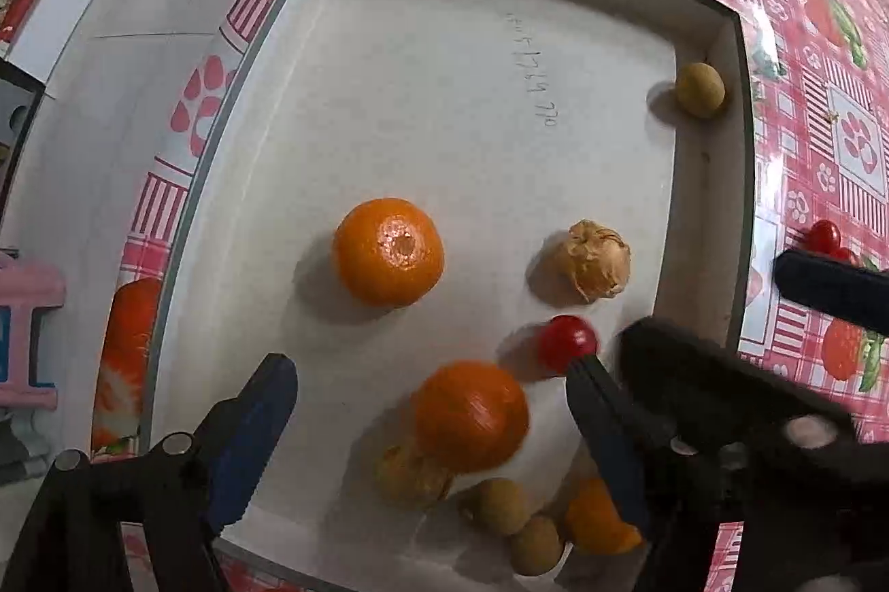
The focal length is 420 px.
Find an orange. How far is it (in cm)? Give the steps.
Position in the image: (386, 247)
Opposite edges: (332, 252), (443, 252)
Span in pixels = 443 - 332 = 111 px
Actual span ~ 3.7 cm
Depth = focal length * actual span / span in pixels = 420 * 3.7 / 111 = 14.0 cm
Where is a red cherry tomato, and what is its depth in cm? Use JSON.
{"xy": [568, 339], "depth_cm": 14.0}
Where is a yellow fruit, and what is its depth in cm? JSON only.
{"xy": [700, 88], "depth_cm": 15.0}
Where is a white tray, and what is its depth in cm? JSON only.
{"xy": [390, 72], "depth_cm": 17.6}
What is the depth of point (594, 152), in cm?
16.8
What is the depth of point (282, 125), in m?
0.174
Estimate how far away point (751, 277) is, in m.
0.161
